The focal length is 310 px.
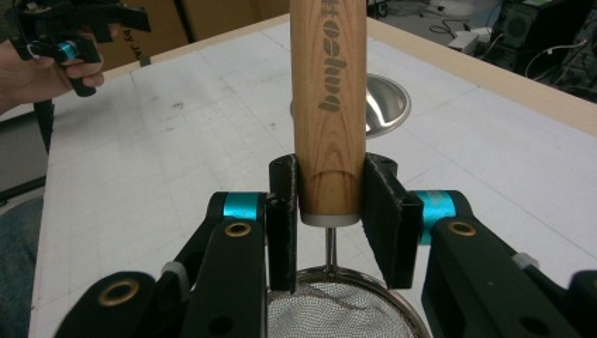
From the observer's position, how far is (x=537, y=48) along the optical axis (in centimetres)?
136.4

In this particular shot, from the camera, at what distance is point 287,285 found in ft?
0.256

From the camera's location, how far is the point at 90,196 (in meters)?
0.320

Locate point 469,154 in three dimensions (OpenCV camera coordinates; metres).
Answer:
(0.168, -0.014, 0.299)

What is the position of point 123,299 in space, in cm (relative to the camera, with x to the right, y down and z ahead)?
(-2.8, 2.1, 4.9)

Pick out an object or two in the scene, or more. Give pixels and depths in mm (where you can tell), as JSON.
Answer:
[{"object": "wooden handle", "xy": [328, 106], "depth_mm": 81}, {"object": "small strainer", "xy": [331, 310]}]

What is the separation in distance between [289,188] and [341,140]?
19 millimetres

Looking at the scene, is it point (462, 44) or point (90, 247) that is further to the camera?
point (462, 44)

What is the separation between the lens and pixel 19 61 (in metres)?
0.335

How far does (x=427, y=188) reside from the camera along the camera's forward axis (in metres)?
0.275

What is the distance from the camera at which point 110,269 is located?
0.831ft

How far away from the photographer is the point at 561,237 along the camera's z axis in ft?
0.746

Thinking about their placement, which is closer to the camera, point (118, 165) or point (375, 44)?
point (118, 165)

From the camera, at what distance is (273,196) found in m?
0.080

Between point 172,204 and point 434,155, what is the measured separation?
26.2 cm

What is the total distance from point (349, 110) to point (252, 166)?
0.249 metres

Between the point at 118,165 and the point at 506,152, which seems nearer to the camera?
the point at 506,152

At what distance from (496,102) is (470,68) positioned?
0.109 meters
